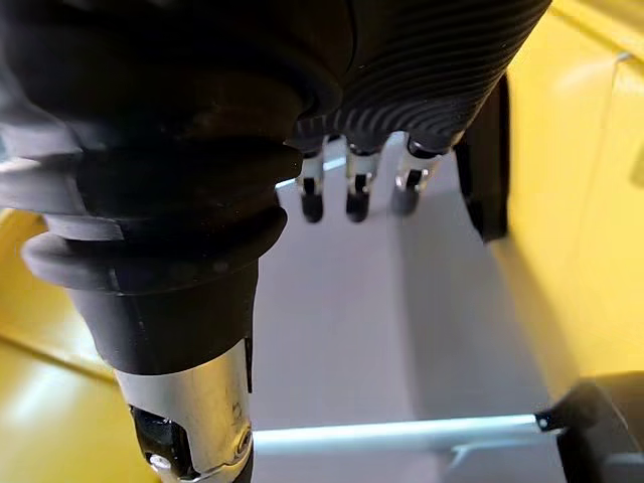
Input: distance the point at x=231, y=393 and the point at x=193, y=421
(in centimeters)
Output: approx 1.1cm
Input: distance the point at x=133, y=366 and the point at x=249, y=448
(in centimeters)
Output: approx 5.1cm
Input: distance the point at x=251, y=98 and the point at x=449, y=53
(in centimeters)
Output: approx 4.8cm
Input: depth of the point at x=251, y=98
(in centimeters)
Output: 5.4cm.
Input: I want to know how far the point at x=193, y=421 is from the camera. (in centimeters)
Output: I'd say 8.1cm.
